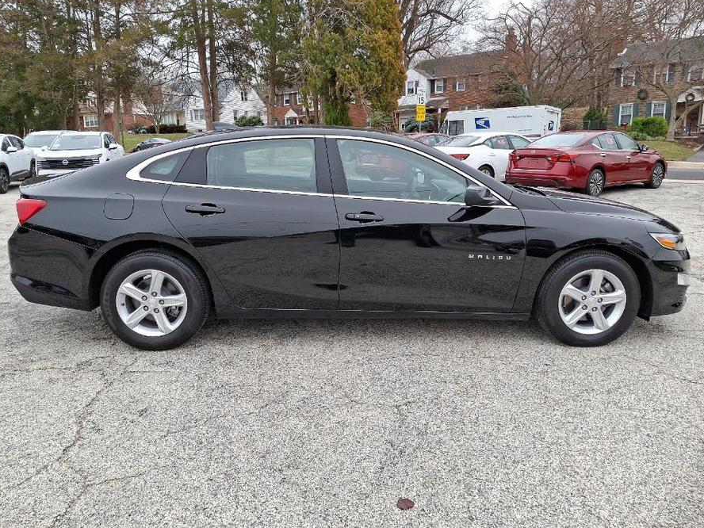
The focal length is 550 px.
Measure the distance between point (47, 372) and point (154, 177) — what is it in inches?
57.7

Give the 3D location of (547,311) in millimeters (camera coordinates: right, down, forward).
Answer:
(1380, 339, 3927)

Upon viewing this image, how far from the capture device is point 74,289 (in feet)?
12.6

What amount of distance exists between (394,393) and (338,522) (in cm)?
115

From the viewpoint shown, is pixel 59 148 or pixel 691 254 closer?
pixel 691 254

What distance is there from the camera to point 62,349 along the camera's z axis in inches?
157

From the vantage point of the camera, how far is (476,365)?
3710mm

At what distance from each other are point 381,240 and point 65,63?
31.8 meters

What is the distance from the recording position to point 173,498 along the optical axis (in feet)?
7.81

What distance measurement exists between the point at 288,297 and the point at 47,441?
5.51 ft

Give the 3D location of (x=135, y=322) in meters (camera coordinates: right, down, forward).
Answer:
(-1.51, 0.40, 3.84)

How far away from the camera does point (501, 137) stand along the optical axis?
14.6m

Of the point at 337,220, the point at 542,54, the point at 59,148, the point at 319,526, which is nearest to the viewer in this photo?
the point at 319,526

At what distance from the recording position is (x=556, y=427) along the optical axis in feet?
9.69

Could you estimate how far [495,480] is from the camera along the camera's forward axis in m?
2.51

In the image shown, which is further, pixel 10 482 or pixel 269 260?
pixel 269 260

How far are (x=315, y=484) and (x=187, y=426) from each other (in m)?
0.86

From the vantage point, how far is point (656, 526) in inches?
88.1

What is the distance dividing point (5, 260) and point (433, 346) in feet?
18.4

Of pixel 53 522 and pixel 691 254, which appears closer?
pixel 53 522

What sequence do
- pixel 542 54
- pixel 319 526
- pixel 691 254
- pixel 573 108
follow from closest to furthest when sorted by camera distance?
pixel 319 526 < pixel 691 254 < pixel 542 54 < pixel 573 108

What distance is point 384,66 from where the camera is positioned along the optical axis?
22431 millimetres

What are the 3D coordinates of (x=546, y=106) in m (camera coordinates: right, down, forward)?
(10.02, -8.10, 28.65)
